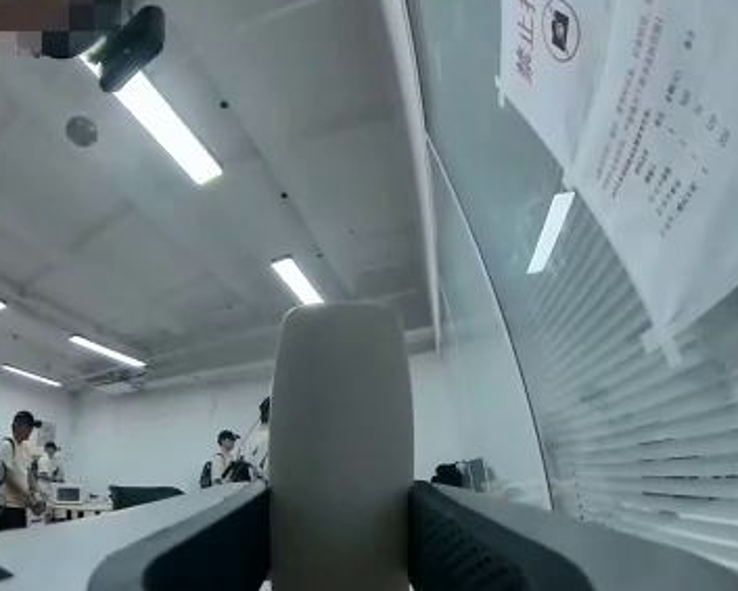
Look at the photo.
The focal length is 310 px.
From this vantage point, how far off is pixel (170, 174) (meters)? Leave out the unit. 2.505
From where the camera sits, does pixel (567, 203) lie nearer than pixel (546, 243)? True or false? True.
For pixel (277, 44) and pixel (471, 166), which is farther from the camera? pixel (277, 44)
